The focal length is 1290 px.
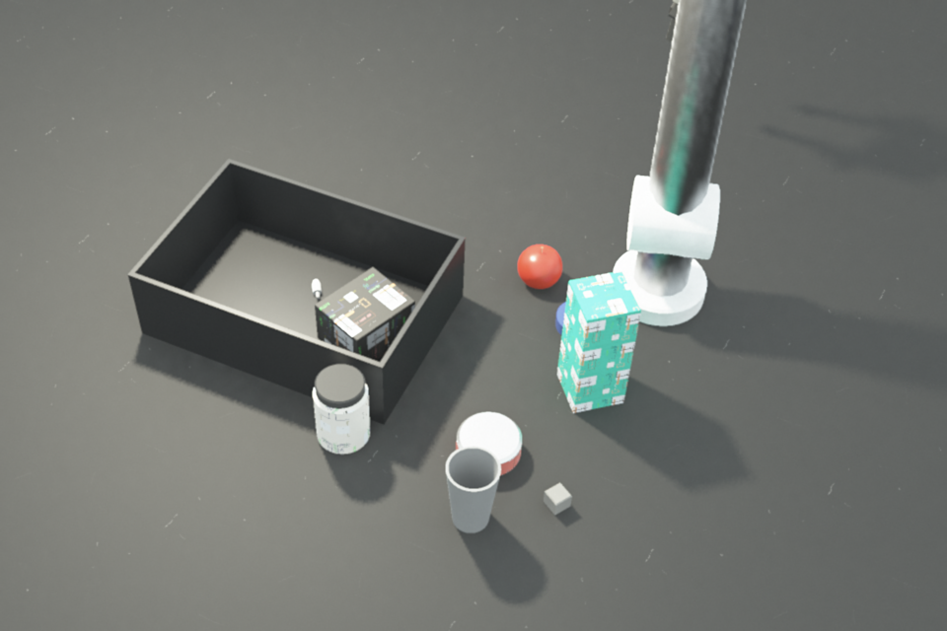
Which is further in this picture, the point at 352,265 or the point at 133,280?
the point at 352,265

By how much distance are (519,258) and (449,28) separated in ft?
2.050

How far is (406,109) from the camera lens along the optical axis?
216.5 cm

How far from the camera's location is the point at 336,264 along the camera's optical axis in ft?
6.281

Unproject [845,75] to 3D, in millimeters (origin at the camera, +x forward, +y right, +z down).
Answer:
(2267, 655, -423)

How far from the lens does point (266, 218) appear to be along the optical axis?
6.359 ft

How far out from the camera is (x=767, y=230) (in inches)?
78.68

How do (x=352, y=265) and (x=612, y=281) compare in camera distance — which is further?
(x=352, y=265)

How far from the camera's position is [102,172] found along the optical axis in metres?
2.038

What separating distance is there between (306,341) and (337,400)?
10.3cm

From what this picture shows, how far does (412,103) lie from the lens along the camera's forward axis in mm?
2177

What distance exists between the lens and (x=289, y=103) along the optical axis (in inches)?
85.31

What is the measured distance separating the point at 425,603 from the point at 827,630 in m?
0.481

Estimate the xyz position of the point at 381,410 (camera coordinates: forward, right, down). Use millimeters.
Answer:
(1703, -122, 126)

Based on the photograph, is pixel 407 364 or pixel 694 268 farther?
pixel 694 268

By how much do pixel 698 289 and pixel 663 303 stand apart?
0.061 m

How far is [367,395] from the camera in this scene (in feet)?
5.380
